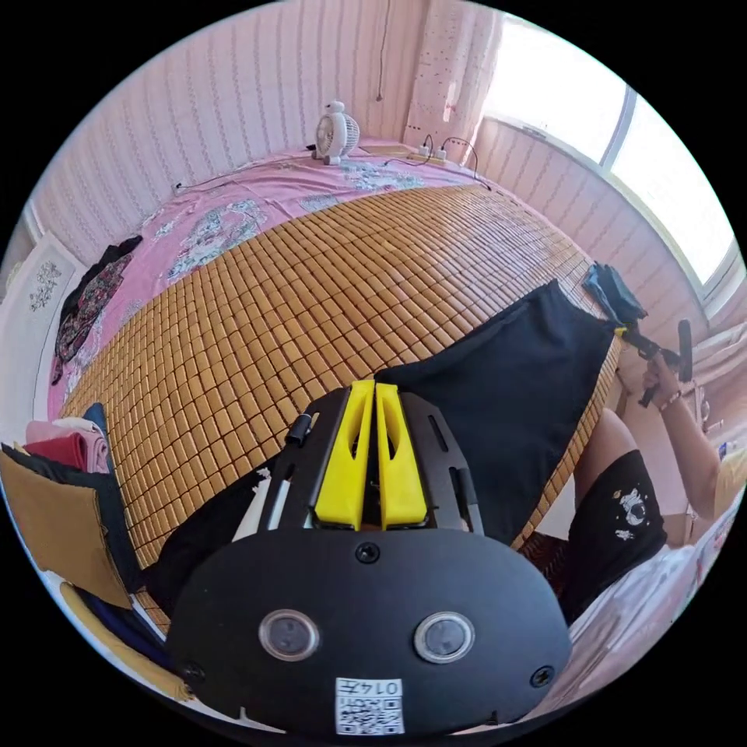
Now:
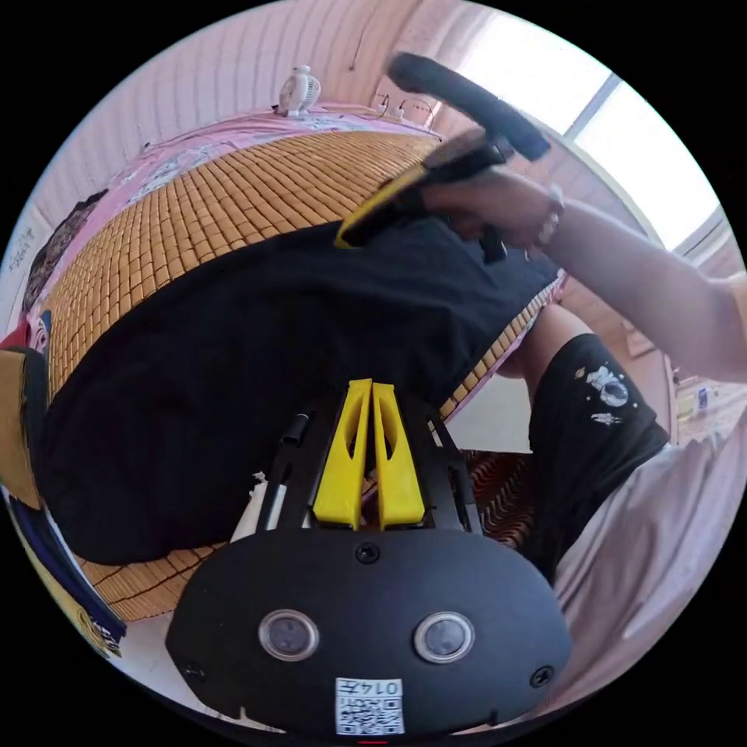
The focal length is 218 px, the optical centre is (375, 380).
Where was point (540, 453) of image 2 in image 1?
[575, 548]
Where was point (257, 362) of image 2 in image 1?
hidden
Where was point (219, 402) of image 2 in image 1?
hidden
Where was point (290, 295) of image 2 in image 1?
hidden
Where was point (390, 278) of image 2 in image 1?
[491, 445]
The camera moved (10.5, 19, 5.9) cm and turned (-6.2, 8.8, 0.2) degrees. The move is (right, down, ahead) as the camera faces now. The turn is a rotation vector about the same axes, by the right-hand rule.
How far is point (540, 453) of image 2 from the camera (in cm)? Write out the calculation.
Same point in image 1: (575, 548)
Lens distortion: too large to triangulate
Depth by eye: about 26.0 cm
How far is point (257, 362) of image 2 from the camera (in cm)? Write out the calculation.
Same point in image 1: hidden, so can't triangulate
Depth by eye: about 19.3 cm
